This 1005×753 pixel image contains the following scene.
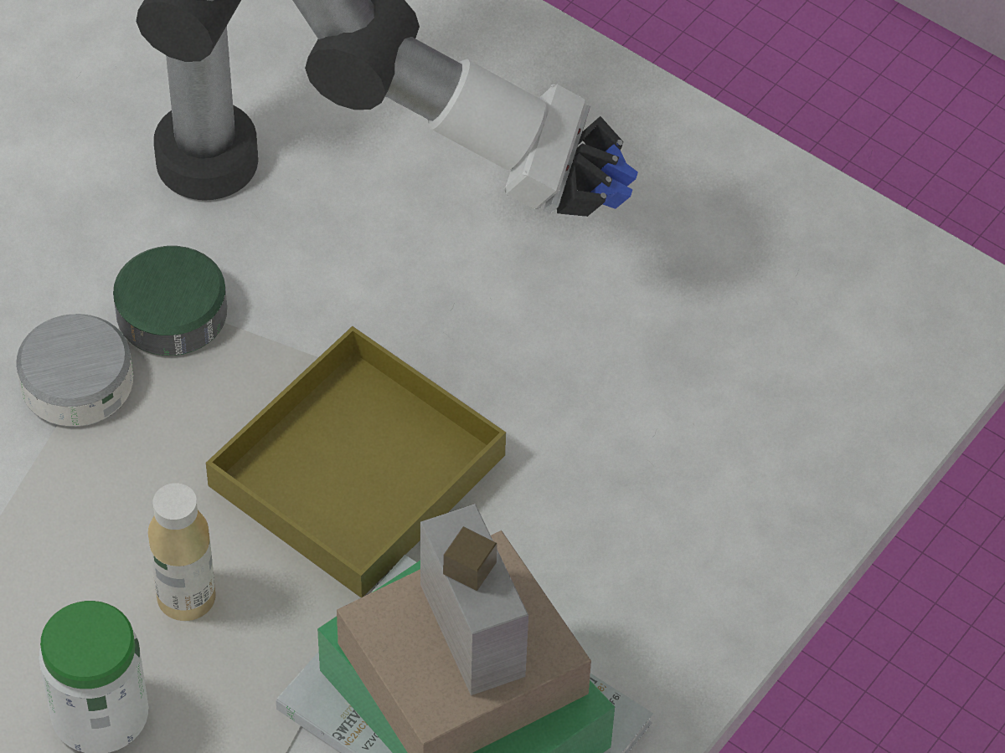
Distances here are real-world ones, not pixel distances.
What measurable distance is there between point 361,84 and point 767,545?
448 millimetres

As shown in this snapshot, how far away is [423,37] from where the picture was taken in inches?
100.10

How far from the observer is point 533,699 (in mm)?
2061

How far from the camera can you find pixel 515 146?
2.241 metres

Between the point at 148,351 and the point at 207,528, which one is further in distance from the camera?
the point at 148,351

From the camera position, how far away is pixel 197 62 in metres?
2.326

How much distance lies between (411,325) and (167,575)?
0.319m

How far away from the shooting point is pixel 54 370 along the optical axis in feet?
7.530

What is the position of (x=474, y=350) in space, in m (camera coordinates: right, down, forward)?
(-0.021, -0.020, 2.359)

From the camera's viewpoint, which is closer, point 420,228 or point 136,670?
point 136,670

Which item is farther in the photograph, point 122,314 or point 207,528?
point 122,314

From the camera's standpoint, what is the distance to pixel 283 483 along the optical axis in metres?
2.279

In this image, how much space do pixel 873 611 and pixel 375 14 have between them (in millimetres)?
1301

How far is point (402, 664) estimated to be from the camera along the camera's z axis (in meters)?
2.058

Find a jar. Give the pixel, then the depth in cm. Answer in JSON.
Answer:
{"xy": [93, 677], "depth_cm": 206.5}

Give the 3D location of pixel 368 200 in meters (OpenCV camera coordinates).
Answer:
(-0.106, -0.139, 2.442)

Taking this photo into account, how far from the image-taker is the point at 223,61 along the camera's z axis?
2343 millimetres

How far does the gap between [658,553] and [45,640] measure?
46.0 centimetres
